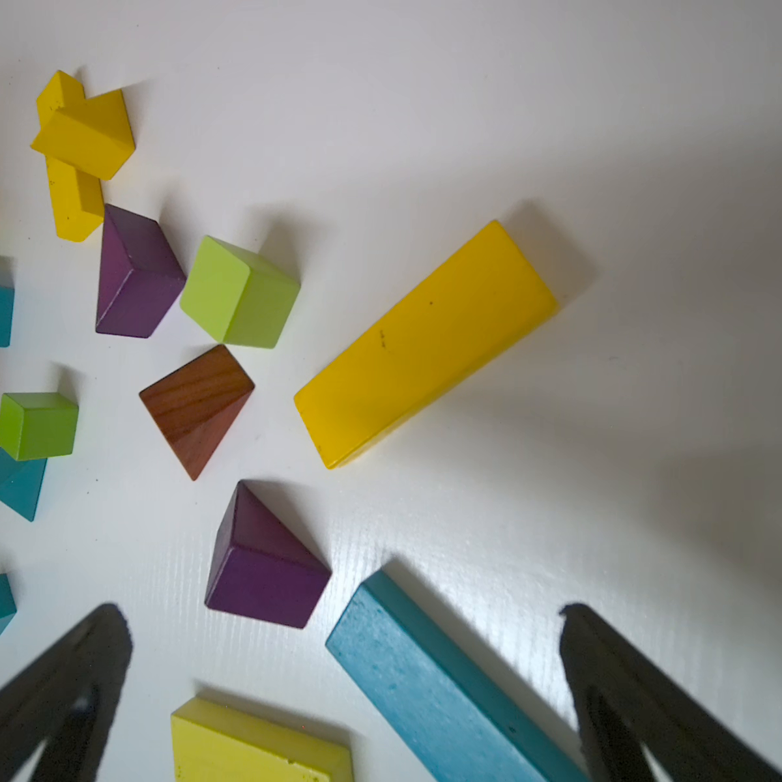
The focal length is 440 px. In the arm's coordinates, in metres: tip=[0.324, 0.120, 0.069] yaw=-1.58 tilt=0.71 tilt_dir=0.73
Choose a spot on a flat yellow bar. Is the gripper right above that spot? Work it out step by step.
Flat yellow bar: at (256, 745)
Spot straight below the gripper: (434, 548)
Gap right in the picture: about -0.069 m
Gap up in the picture: about -0.081 m
Picture right, in the arm's axes = (cos(yaw), sin(yaw)) = (cos(-1.58), sin(-1.58)) = (-0.009, -1.000)
Picture up, in the arm's axes = (-sin(yaw), cos(yaw)) = (1.000, -0.009)
Move = gap right * picture right + gap up * picture up = -0.069 * (-0.009, -1.000) + (-0.081) * (1.000, -0.009) = (-0.080, 0.070) m
New position = tip + move = (0.324, 0.120) + (-0.080, 0.070) = (0.244, 0.190) m
Length of the move = sqrt((-0.080)^2 + 0.070^2) = 0.106 m
Lined up (within 0.02 m)? 0.106 >= 0.02, so no
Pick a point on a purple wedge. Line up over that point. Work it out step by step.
Purple wedge: at (266, 562)
Spot straight below the gripper: (434, 548)
Gap right in the picture: about -0.057 m
Gap up in the picture: about -0.009 m
Picture right, in the arm's axes = (cos(yaw), sin(yaw)) = (cos(-1.58), sin(-1.58)) = (-0.009, -1.000)
Picture up, in the arm's axes = (-sin(yaw), cos(yaw)) = (1.000, -0.009)
Move = gap right * picture right + gap up * picture up = -0.057 * (-0.009, -1.000) + (-0.009) * (1.000, -0.009) = (-0.008, 0.057) m
New position = tip + move = (0.324, 0.120) + (-0.008, 0.057) = (0.316, 0.177) m
Length of the move = sqrt((-0.008)^2 + 0.057^2) = 0.058 m
Lined up before the move (within 0.02 m)? 0.058 >= 0.02, so no
